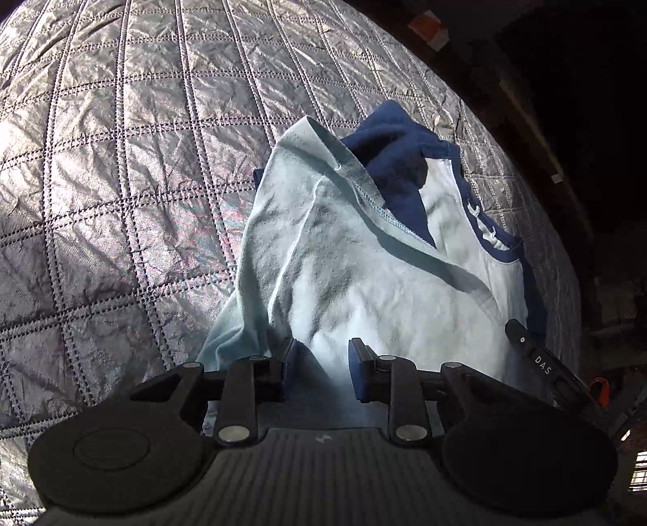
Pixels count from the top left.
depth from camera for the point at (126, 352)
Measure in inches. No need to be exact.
I'd say 5 in.

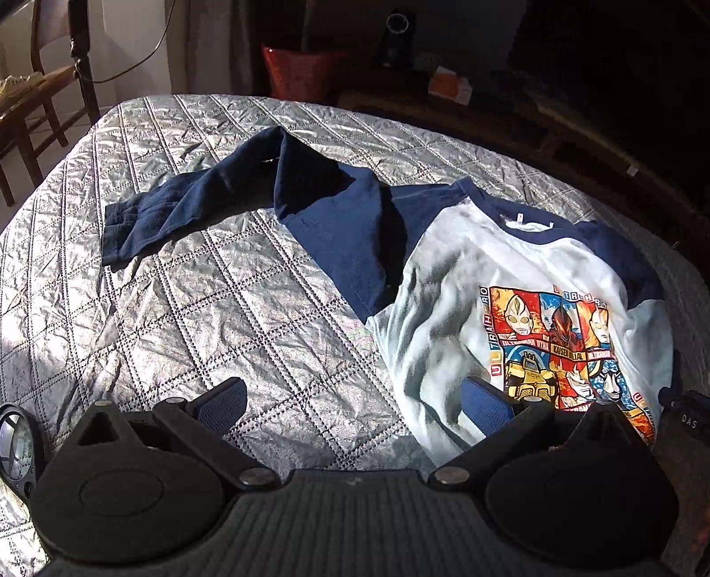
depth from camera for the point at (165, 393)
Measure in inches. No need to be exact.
I'd say 8 in.

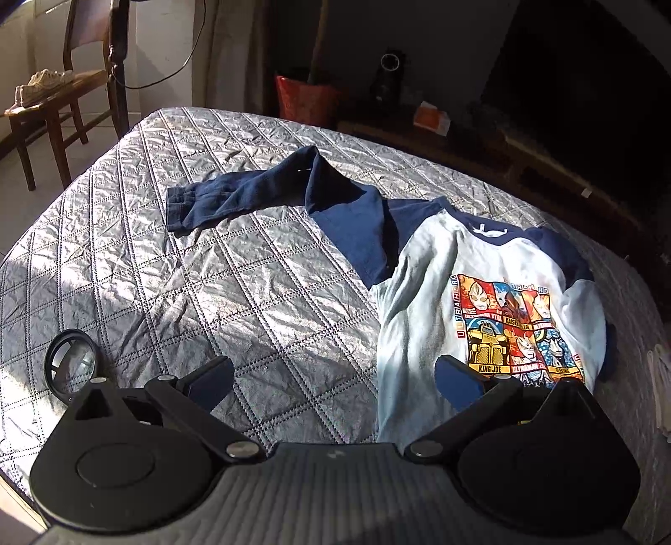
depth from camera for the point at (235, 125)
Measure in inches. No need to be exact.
I'd say 19 in.

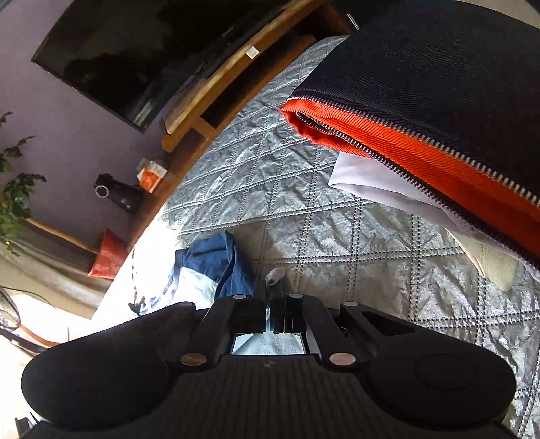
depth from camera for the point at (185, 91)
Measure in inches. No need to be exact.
I'd say 35 in.

